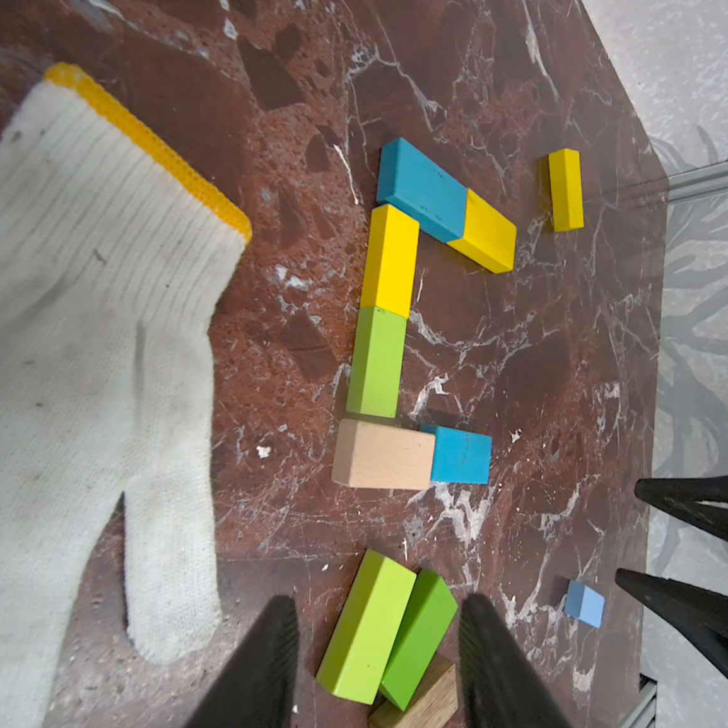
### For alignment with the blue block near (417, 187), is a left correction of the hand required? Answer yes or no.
no

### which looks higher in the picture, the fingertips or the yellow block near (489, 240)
The yellow block near (489, 240) is higher in the picture.

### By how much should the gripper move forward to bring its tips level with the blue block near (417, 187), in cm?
18 cm along the approach axis.

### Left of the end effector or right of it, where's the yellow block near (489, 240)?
The yellow block near (489, 240)? right.

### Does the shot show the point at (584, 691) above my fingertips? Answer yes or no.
No.

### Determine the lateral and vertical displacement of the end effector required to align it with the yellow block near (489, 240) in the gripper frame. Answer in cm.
The gripper should go 7 cm right and 4 cm up.

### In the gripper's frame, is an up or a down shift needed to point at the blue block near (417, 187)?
In gripper coordinates, pointing straight at the blue block near (417, 187) requires the gripper to move up.

